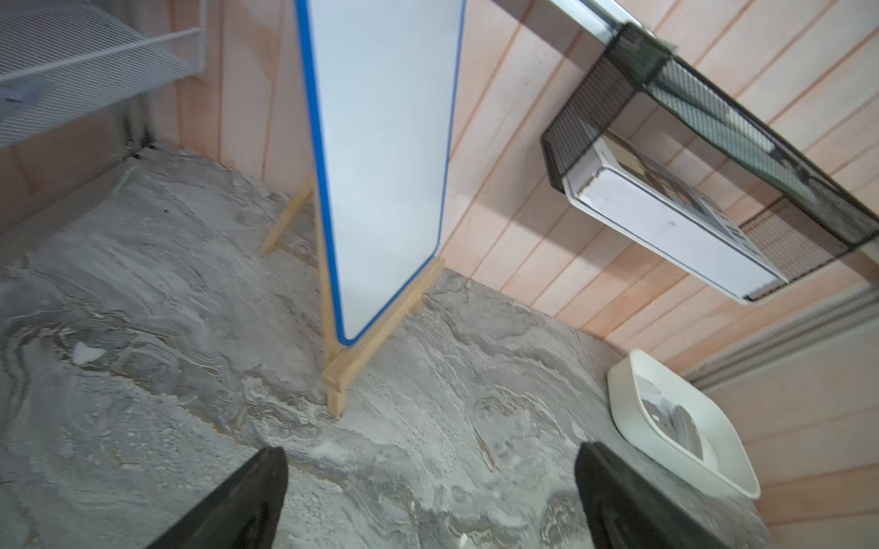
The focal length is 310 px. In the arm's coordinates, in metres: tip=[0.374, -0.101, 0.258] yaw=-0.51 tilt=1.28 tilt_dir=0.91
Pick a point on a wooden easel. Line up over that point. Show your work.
Wooden easel: pixel (346, 361)
Spot straight below the gripper: (301, 547)
Error right in the image: about -0.007 m, ignoring height (the point only appears right of the landing spot because of the viewpoint)
Error up in the image: about 0.114 m
Image right, in the arm's axes = (cos(yaw), sin(yaw)) = (cos(-0.51), sin(-0.51)) = (0.873, -0.488)
Image up, in the arm's axes = (-sin(yaw), cos(yaw)) = (0.488, 0.873)
Move = error right * image right + error up * image up = -0.007 * (0.873, -0.488) + 0.114 * (0.488, 0.873) = (0.050, 0.103) m
Target = tip + move = (0.374, -0.101) + (0.050, 0.103) = (0.424, 0.002) m
Length of the move = sqrt(0.050^2 + 0.103^2) = 0.114 m
Lined up already (within 0.02 m)? 0.114 >= 0.02, so no
